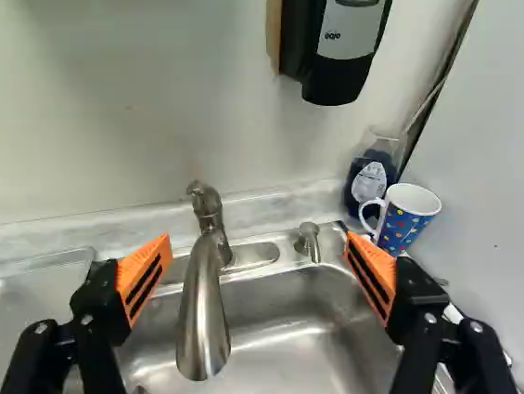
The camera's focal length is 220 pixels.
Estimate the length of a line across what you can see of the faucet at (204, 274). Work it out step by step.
Real size ≈ 23.8 cm
Edges: (202, 380), (207, 185)
Size in pixels = sqrt((207 - 202)^2 + (380 - 185)^2) = 195 px
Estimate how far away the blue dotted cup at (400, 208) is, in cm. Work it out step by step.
Real size ≈ 13.7 cm
Edges: (372, 237), (422, 187)
Size in pixels = sqrt((422 - 372)^2 + (237 - 187)^2) = 71 px
Distance = focal length * real size / size in pixels = 220 * 13.7 / 71 = 42.5 cm
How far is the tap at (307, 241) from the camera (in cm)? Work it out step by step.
Real size ≈ 7.4 cm
Edges: (307, 222), (307, 255)
Size in pixels = 255 - 222 = 33 px
Distance = focal length * real size / size in pixels = 220 * 7.4 / 33 = 49.3 cm
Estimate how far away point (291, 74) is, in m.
0.333
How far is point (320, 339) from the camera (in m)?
0.522
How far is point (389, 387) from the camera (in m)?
0.378
